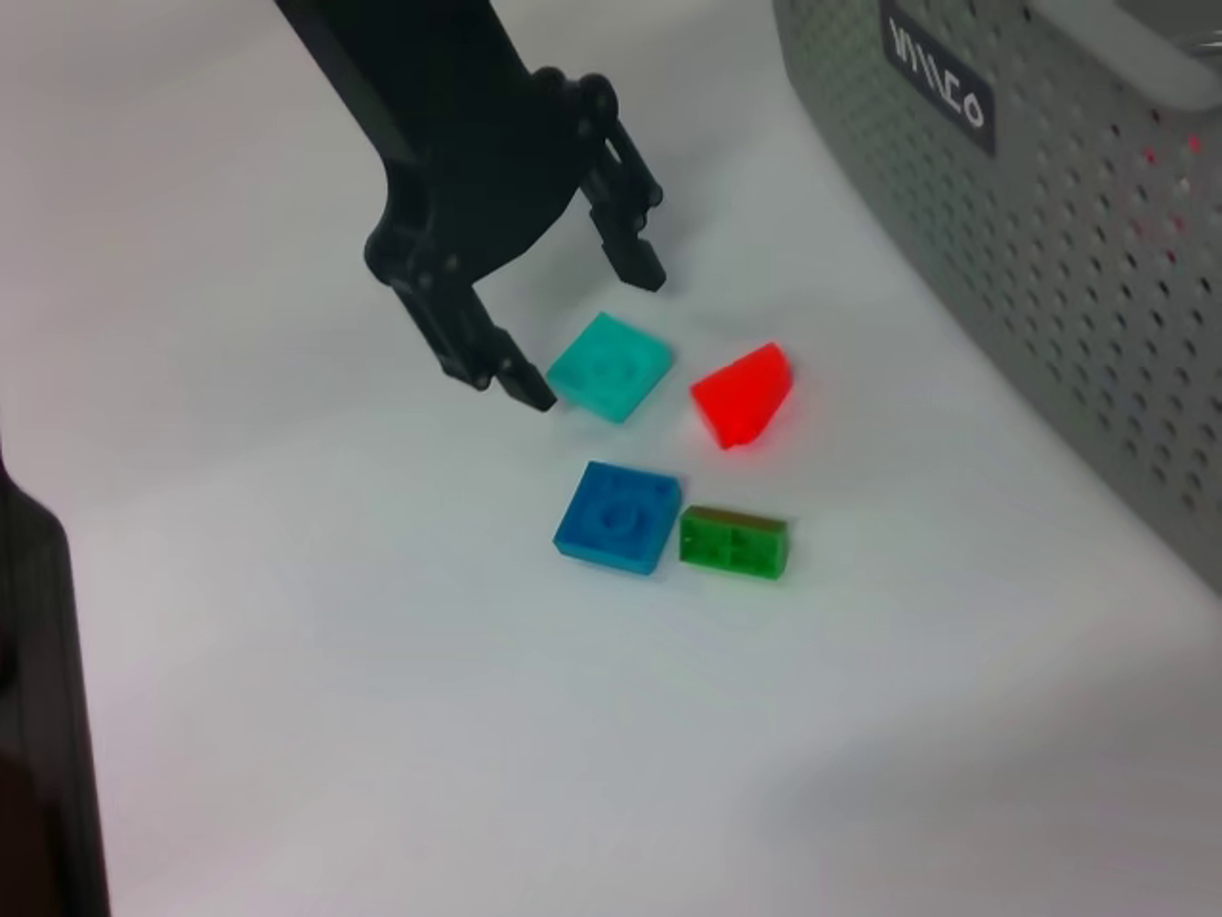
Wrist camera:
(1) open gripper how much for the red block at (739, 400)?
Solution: Approximately 3.3 centimetres
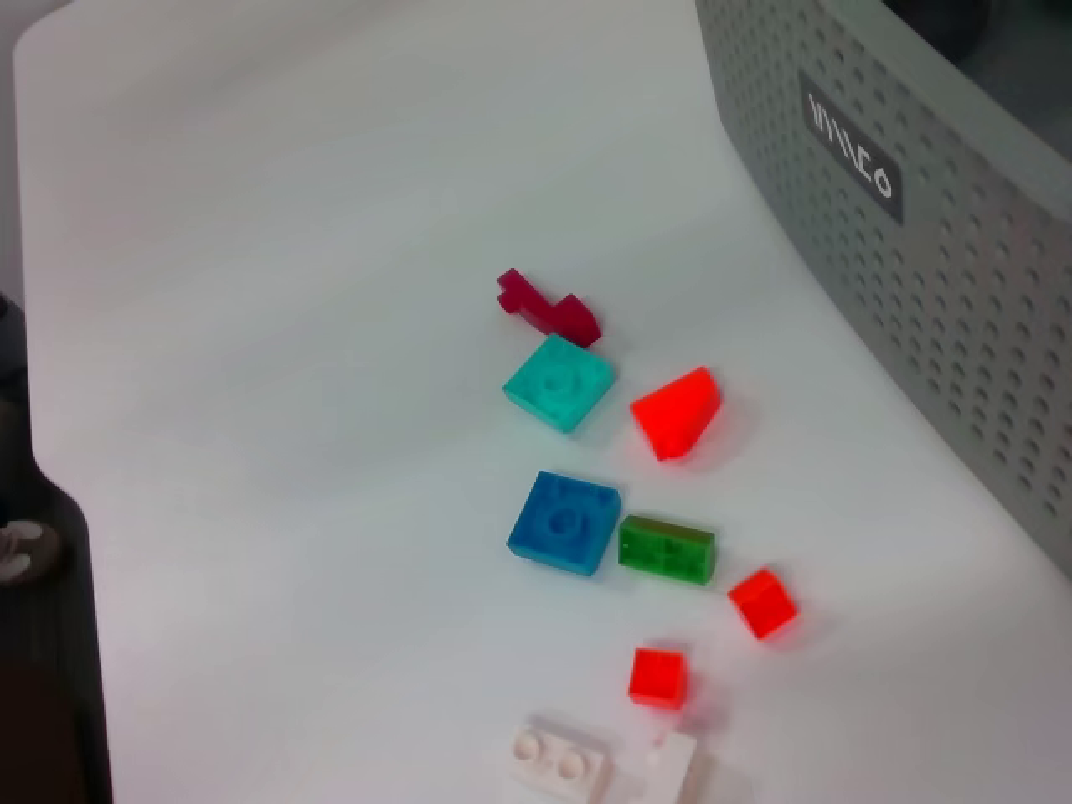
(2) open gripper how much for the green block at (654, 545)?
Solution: Approximately 1.7 centimetres
